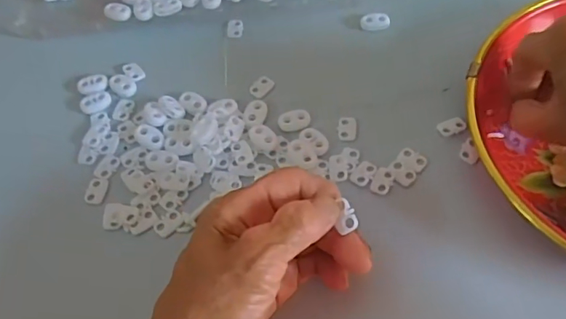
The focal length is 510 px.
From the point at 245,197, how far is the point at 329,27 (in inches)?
7.46

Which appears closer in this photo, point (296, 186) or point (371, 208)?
point (296, 186)

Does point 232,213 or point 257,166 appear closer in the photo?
point 232,213

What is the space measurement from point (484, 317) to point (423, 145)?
0.111 m

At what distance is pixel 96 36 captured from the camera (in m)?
0.398

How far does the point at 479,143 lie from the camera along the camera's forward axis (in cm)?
30.6

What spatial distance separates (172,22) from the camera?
39.9 cm

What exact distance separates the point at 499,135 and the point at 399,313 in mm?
133

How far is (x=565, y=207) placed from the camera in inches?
11.85

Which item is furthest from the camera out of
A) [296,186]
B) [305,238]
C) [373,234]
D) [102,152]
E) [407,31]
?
[407,31]

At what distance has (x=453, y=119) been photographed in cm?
34.5

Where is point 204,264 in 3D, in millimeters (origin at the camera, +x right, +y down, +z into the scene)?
(-37, 49, 238)

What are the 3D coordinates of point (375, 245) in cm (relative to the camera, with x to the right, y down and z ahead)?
(5.5, 5.1, 30.7)

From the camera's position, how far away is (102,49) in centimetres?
39.3

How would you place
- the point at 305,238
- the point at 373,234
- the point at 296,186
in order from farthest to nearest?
the point at 373,234
the point at 296,186
the point at 305,238

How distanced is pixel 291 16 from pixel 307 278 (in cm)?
21.1

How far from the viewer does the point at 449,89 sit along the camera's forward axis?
360 millimetres

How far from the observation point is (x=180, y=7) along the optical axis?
1.315 feet

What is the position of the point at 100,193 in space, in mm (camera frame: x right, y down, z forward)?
(-117, 22, 332)

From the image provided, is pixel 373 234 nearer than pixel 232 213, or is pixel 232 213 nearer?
pixel 232 213

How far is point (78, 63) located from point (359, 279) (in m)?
0.262

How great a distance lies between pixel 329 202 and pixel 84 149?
0.182 meters

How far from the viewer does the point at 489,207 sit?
12.28 inches
